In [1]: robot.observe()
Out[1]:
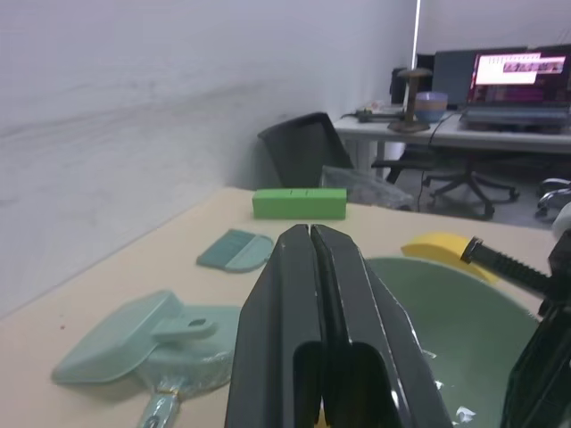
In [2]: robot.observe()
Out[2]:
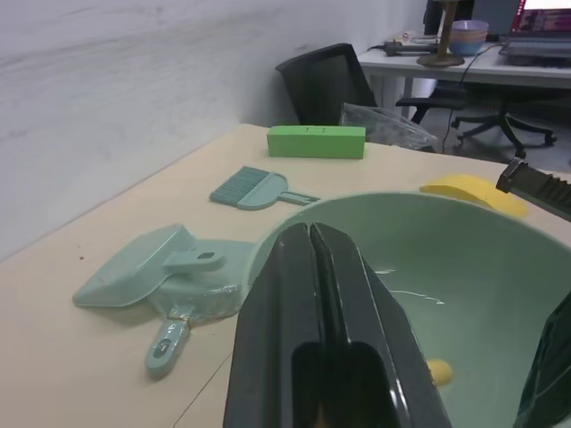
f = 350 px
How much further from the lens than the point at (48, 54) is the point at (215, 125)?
29.9 centimeters
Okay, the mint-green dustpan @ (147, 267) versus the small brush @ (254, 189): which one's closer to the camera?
the mint-green dustpan
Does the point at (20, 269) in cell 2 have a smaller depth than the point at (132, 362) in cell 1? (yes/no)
no
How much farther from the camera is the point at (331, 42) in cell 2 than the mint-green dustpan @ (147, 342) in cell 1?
69.8 centimeters
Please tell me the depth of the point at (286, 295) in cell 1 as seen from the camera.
6.3 centimeters
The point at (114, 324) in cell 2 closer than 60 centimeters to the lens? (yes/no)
yes
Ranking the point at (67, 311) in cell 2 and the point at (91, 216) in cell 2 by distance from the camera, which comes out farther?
the point at (91, 216) in cell 2
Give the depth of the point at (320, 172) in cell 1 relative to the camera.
112.5 centimeters
